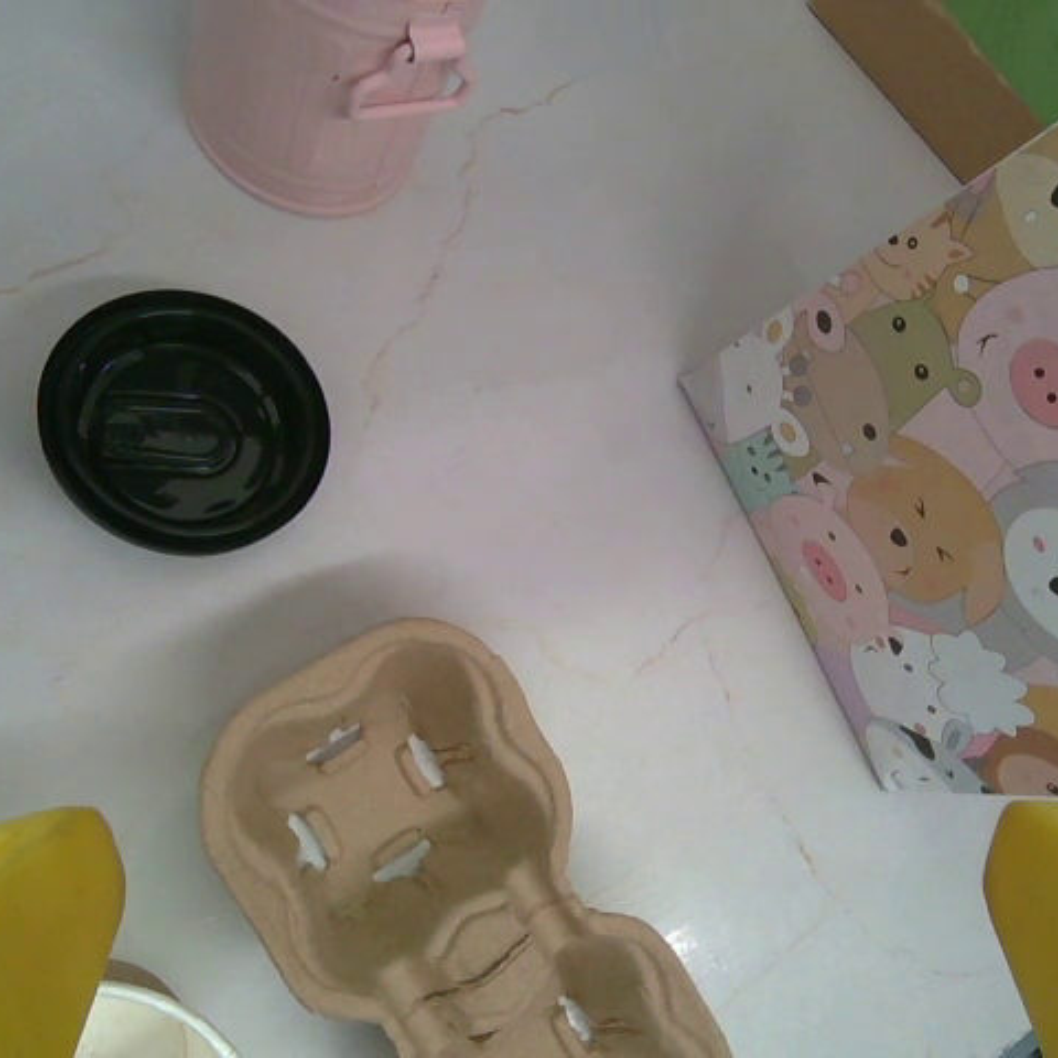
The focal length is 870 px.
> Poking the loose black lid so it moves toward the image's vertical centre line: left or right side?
left
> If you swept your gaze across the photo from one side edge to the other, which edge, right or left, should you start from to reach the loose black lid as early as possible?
left
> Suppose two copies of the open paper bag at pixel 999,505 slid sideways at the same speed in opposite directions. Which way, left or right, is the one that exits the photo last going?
left
